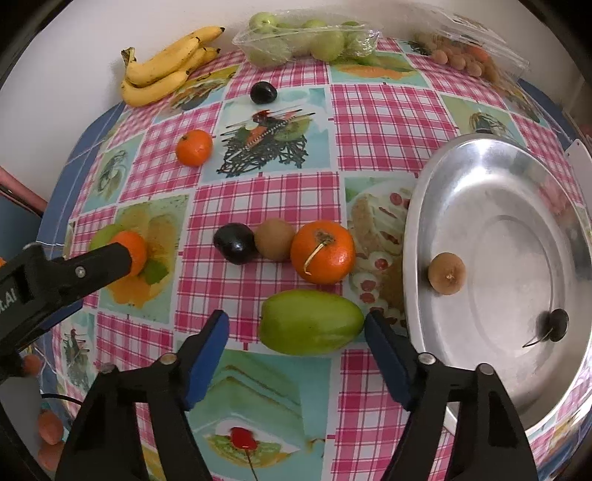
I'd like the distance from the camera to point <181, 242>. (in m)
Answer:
0.172 m.
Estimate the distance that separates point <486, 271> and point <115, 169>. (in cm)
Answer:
43.3 cm.
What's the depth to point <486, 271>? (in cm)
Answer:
12.1 cm.
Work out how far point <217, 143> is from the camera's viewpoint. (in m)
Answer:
0.198 m.
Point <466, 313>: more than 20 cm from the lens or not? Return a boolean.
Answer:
False
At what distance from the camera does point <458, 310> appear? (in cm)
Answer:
11.9 cm.
